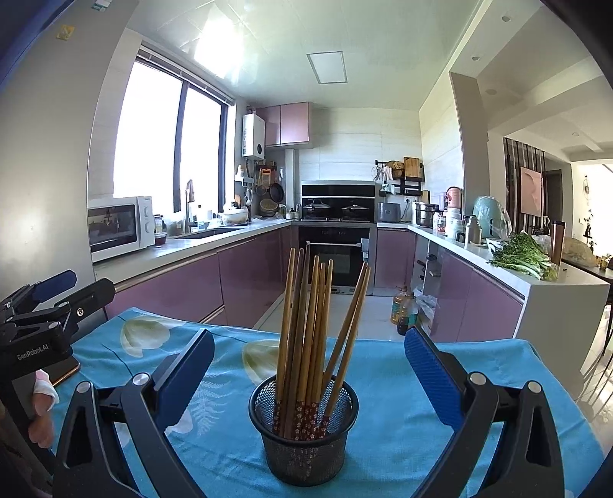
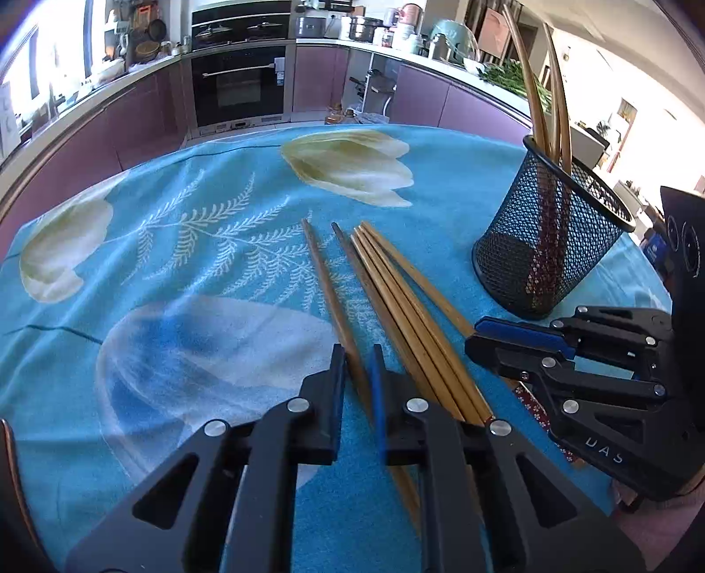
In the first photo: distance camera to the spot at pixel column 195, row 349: 0.3 ft.
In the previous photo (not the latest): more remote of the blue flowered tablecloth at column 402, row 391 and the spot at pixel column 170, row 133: The spot at pixel column 170, row 133.
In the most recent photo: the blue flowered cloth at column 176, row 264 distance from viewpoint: 0.5 ft.
